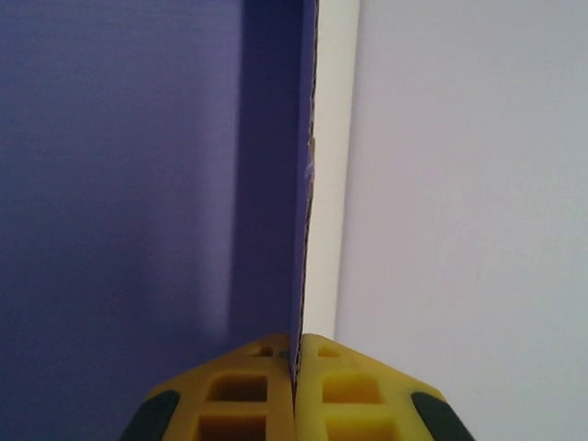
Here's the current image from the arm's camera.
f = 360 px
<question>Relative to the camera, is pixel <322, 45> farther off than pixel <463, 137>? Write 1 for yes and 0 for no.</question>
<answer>0</answer>
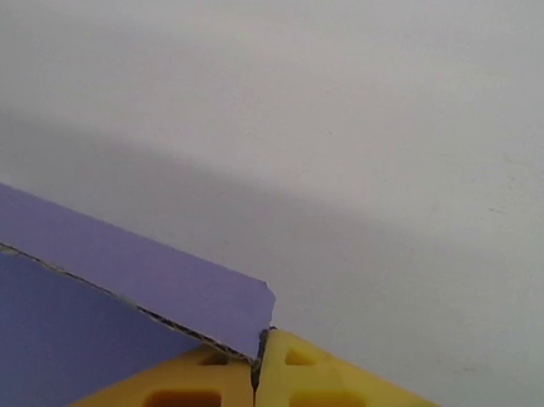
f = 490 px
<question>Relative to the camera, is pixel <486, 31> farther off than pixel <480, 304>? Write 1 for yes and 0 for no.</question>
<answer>1</answer>
